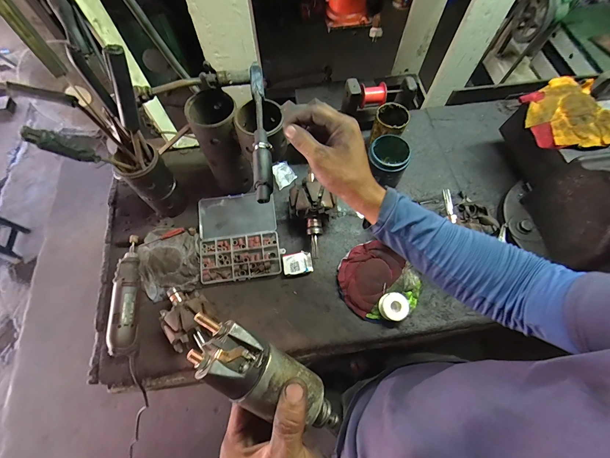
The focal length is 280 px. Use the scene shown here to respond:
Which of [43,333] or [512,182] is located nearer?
[512,182]

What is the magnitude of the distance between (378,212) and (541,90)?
58.1cm

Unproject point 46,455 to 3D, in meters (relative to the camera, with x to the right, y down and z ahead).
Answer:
(-1.093, 0.956, 1.204)

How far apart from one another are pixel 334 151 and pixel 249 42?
1.819 feet

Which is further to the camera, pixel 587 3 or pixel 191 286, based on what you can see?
pixel 587 3

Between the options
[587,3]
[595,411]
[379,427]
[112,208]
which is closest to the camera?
[595,411]

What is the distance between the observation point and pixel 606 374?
20.5 centimetres

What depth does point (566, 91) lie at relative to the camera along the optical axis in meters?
0.596

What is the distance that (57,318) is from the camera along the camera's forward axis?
1.443 m

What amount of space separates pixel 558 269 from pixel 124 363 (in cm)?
69.7

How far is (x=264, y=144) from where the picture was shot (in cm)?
44.8

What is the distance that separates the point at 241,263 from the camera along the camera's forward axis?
62.5 centimetres

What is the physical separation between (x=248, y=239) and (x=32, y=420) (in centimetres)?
146.6

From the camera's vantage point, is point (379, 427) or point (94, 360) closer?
point (379, 427)

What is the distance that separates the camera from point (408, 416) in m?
0.358

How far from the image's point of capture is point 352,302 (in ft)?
1.966

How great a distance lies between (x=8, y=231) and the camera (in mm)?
1817

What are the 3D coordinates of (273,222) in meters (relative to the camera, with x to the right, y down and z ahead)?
(-0.072, -0.015, 0.656)

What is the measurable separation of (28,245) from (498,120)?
8.718ft

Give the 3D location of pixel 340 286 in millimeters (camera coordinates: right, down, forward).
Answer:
(77, 124, 609)

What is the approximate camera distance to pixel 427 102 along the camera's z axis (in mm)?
1014

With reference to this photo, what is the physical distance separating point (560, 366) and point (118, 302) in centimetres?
66.3

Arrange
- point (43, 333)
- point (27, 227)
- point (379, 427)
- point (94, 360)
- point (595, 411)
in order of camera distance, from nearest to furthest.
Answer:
1. point (595, 411)
2. point (379, 427)
3. point (94, 360)
4. point (43, 333)
5. point (27, 227)
